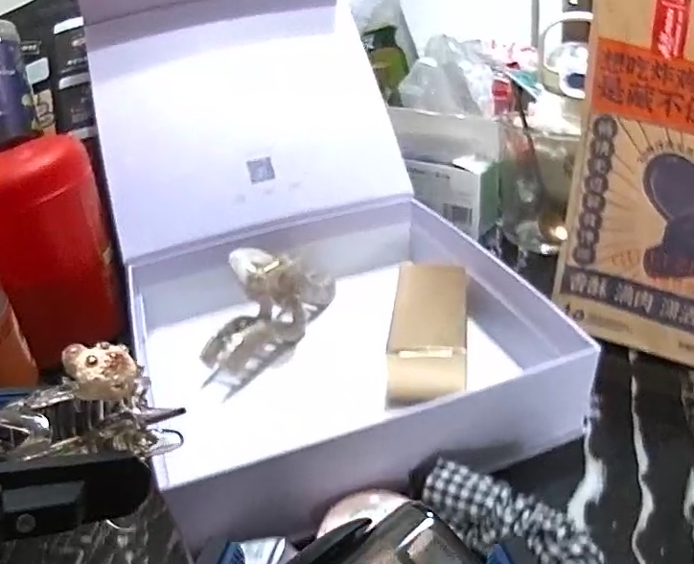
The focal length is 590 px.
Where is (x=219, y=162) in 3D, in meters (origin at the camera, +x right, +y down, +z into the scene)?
(-0.095, -0.091, 0.430)

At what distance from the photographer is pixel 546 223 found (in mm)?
491

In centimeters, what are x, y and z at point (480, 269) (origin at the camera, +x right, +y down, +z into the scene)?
(8.7, -1.0, 38.3)

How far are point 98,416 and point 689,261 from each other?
1.088ft

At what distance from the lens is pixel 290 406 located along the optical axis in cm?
34.0

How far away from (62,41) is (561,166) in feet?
1.49

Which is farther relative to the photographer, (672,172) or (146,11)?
(146,11)

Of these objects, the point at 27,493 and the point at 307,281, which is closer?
the point at 27,493

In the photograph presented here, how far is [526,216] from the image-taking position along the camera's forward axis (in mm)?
526

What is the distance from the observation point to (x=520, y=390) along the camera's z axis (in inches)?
10.61

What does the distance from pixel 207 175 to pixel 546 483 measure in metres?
0.31

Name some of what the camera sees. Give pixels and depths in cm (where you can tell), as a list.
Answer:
- box (379, 448): 25.1 cm
- pink round tin (368, 505)

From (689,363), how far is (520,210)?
8.86 inches

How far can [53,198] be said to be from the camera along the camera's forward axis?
0.35m

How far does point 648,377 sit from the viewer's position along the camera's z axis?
343 mm

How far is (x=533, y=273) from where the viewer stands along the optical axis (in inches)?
18.33

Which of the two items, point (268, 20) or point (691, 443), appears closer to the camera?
point (691, 443)

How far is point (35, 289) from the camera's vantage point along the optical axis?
1.192 feet
